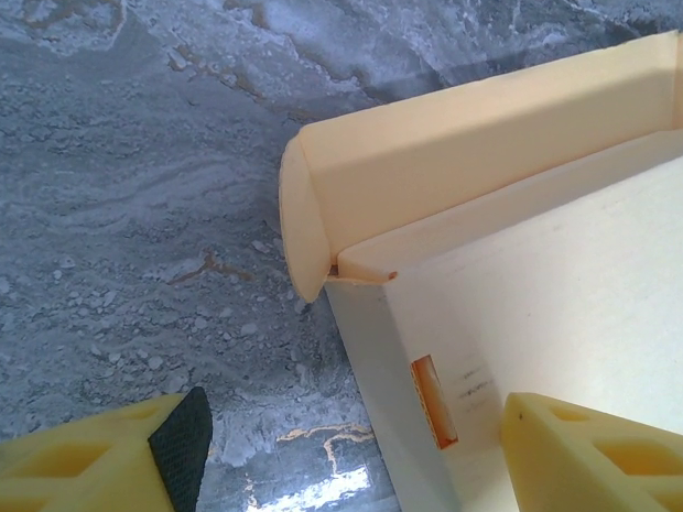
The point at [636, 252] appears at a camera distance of one hundred five millimetres.
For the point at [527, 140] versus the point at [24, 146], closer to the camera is the point at [24, 146].
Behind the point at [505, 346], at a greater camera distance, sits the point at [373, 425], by thirty-four millimetres.
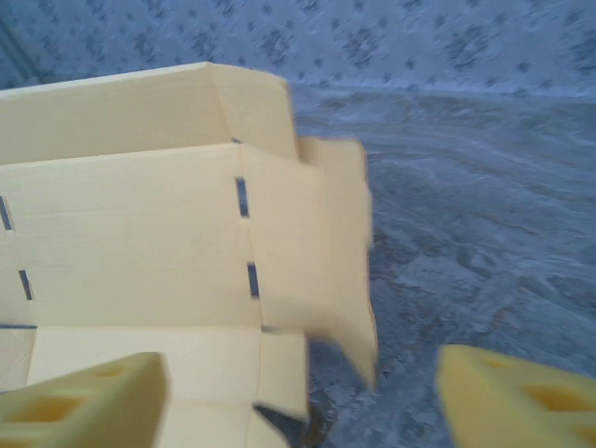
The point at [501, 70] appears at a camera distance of three hundred ninety-four millimetres.
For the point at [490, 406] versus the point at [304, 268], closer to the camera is the point at [490, 406].
